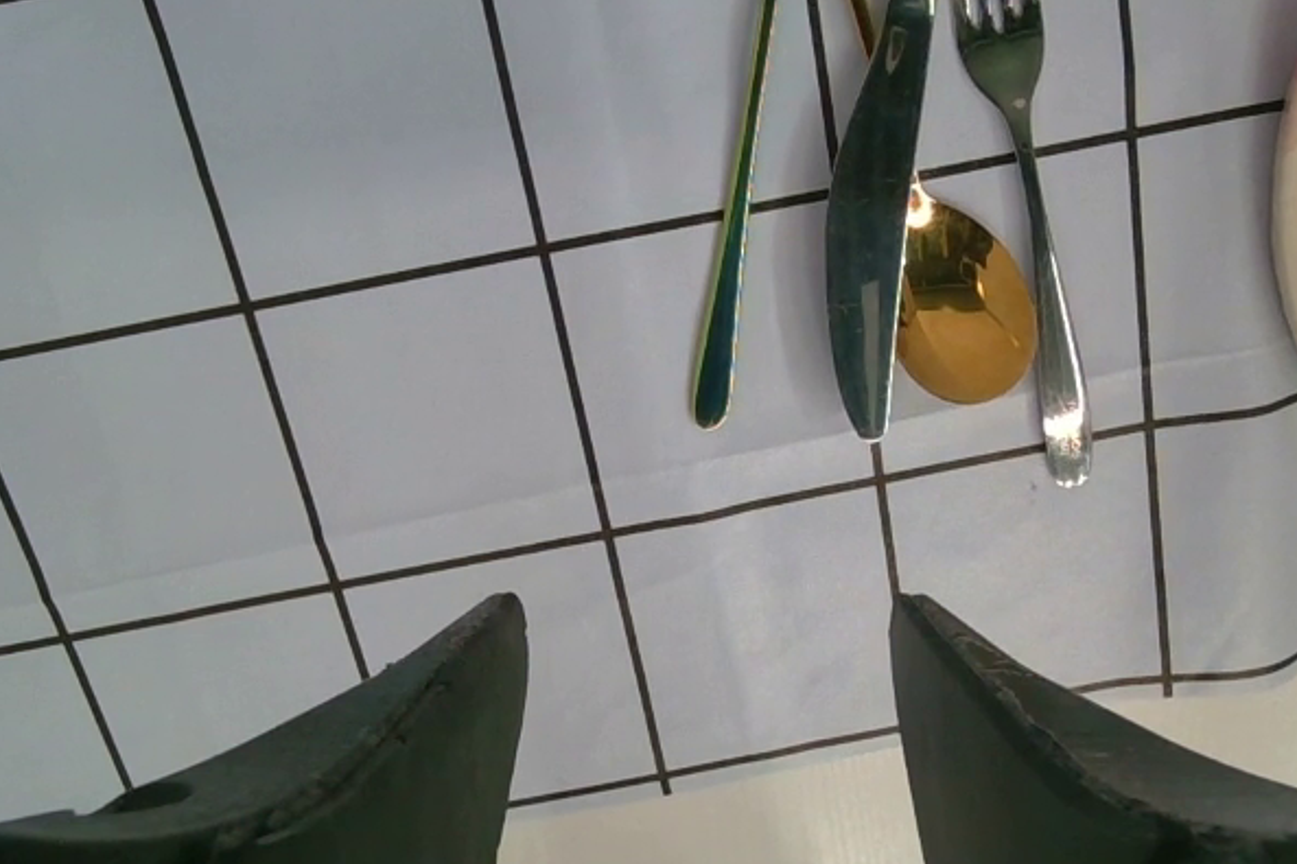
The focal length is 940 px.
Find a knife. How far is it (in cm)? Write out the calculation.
Position in the image: (865, 241)
Endpoints: (831, 200), (907, 208)
Size in the image = √((907 - 831)² + (208 - 200)²) = 76 px
Physical size ≈ 2.0 cm
Distance = focal length · physical size / size in the image = 940 · 2.0 / 76 = 24.7 cm
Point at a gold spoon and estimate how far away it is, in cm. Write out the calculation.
Position in the image: (967, 307)
Endpoints: (960, 403), (977, 222)
Size in the image = √((977 - 960)² + (403 - 222)²) = 182 px
Physical size ≈ 4.9 cm
Distance = focal length · physical size / size in the image = 940 · 4.9 / 182 = 25.3 cm
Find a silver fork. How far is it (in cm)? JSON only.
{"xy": [1000, 18], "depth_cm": 24.4}
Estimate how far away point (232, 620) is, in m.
0.280
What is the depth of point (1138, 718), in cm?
30.8
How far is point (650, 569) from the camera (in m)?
0.283
